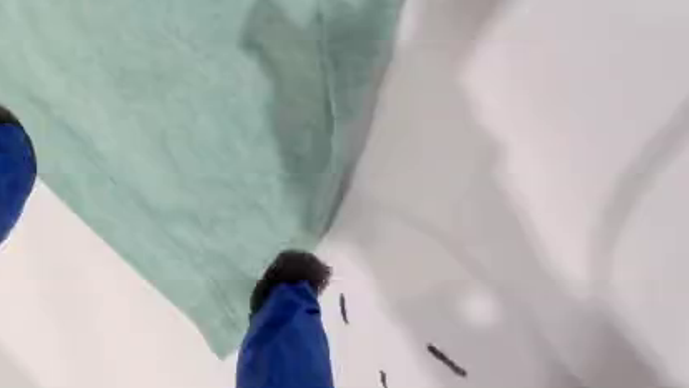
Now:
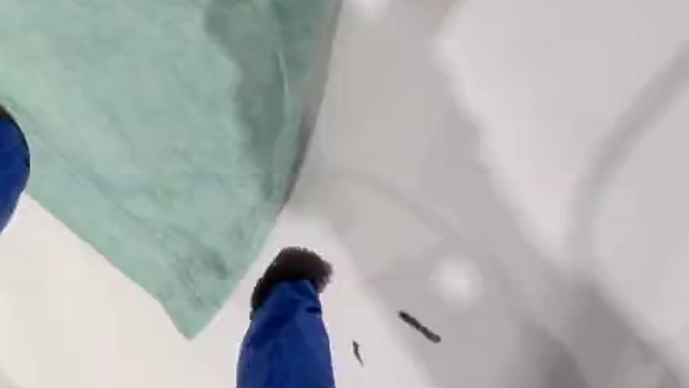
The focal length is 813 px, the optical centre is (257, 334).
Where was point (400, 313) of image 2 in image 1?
[428, 346]
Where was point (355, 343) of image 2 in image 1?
[382, 372]
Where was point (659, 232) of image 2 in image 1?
[683, 281]
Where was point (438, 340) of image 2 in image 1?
[464, 374]
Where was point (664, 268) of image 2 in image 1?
[686, 316]
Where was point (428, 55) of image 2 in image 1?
[468, 103]
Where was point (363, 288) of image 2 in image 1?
[390, 315]
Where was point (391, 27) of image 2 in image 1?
[434, 74]
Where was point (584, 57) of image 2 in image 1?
[618, 113]
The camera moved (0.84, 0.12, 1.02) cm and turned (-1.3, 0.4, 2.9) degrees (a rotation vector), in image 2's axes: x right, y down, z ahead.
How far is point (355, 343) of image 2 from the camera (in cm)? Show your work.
Same point in image 1: (382, 372)
Lens distortion: small
Without the rotation = (382, 372) rotated by (1.3, -0.4, -2.9) degrees = (377, 347)
Parallax in x = 377 - 355 = 22 px
Pixels from centre = 377 - 257 = 120 px
Depth = (focal length · move right - pixels from centre · move ahead) / parallax = (813 · 0.84 - 120 · 1.02) / 22 = (682.92 - 122.4) / 22 = 560.52 / 22 = 25.5 cm
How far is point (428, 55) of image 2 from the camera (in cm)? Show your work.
Same point in image 1: (468, 103)
Lens distortion: small
Without the rotation = (468, 103) rotated by (1.3, -0.4, -2.9) degrees = (451, 73)
Parallax in x = 451 - 428 = 23 px
Pixels from centre = 451 - 257 = 194 px
Depth = (focal length · move right - pixels from centre · move ahead) / parallax = (813 · 0.84 - 194 · 1.02) / 23 = (682.92 - 197.88) / 23 = 485.04 / 23 = 21.1 cm
